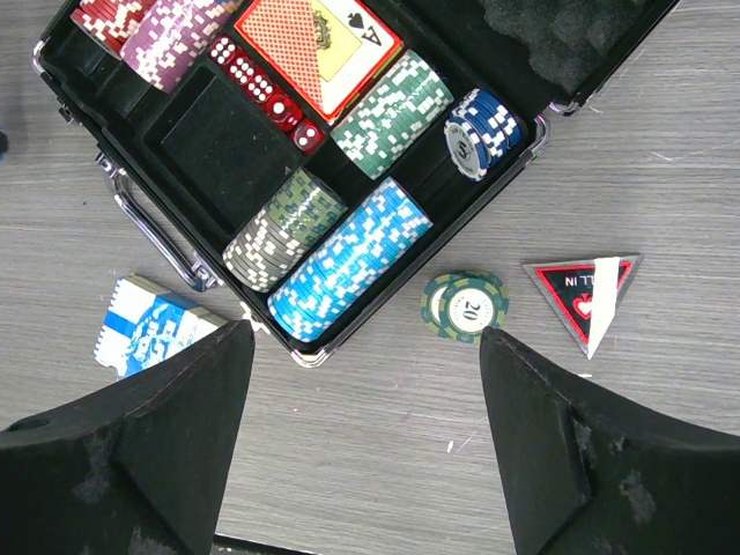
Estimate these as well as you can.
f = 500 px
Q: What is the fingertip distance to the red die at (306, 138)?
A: 20.0 cm
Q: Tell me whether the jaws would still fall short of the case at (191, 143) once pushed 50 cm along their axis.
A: no
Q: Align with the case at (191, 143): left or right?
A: left
